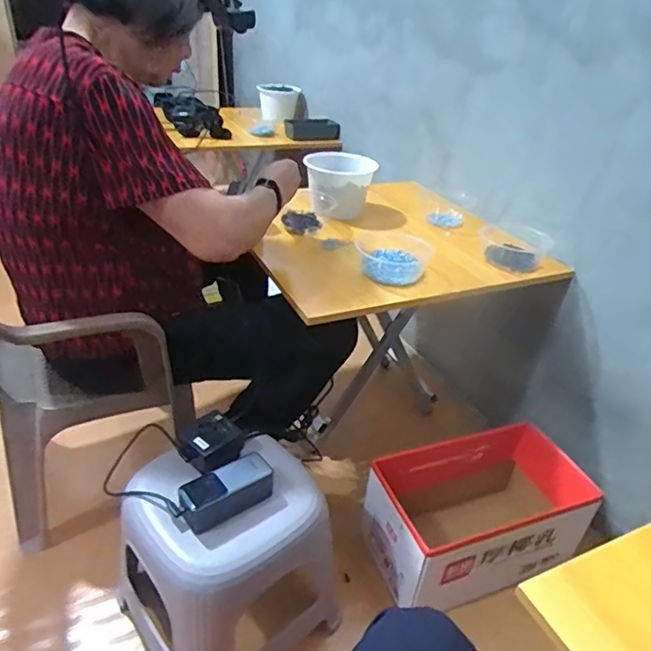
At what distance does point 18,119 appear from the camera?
765 mm

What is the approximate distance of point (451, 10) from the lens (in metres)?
1.213

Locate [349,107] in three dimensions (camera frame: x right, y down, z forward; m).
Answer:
(0.077, -0.691, 1.695)

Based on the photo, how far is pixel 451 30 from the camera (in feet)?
4.017

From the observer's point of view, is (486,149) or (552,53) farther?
(486,149)

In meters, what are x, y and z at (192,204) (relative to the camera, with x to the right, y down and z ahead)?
(-0.180, -0.164, 0.720)

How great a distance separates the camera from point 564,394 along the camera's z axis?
109.9cm

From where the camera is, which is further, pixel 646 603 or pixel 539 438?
pixel 539 438

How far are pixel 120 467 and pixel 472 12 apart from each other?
3.792 feet

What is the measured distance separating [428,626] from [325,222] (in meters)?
0.810

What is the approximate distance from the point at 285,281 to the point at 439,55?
67.2 cm

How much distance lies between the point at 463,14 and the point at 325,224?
1.845ft

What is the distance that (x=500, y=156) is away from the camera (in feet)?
3.756

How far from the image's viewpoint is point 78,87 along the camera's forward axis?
72.3cm

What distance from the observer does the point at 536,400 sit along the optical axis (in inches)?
45.91

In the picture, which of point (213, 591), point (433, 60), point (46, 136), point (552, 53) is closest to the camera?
point (213, 591)

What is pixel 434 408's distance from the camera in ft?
4.609

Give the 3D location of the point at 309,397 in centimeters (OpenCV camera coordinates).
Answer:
(-3.2, 14.3, 107.0)

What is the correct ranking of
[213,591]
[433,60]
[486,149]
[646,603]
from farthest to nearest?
[433,60] > [486,149] > [213,591] > [646,603]

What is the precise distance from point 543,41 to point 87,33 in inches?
31.29

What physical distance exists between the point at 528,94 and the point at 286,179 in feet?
1.680

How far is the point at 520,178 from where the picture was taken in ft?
3.639

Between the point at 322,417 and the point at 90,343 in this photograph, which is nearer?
the point at 90,343
